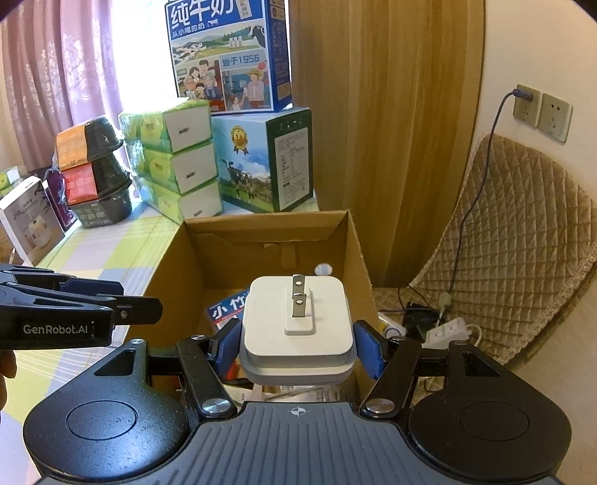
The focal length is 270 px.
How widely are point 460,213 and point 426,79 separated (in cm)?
35.4

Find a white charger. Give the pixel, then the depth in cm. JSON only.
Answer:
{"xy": [297, 328], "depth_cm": 12.4}

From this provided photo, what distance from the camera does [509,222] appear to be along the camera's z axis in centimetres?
47.3

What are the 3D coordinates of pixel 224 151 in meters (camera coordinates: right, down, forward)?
(-0.146, -0.215, 0.525)

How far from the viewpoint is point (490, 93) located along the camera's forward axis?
1.646ft

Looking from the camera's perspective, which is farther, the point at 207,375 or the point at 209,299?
the point at 209,299

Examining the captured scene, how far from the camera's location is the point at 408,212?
77.9 cm

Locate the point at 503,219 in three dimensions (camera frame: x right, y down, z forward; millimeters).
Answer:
(458, -85, 493)

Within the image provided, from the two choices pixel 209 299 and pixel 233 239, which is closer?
pixel 233 239

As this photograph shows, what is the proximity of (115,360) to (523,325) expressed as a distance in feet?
2.049

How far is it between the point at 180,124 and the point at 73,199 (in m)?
0.363

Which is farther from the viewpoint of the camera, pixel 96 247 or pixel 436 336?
pixel 436 336

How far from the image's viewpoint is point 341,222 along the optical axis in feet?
1.115

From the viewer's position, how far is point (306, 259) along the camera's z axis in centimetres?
37.7

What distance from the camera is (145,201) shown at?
2.108ft

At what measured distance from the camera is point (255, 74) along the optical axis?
42.1 centimetres

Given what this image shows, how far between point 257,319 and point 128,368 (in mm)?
67

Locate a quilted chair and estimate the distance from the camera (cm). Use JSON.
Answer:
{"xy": [522, 231], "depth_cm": 43.4}

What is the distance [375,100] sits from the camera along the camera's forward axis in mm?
563
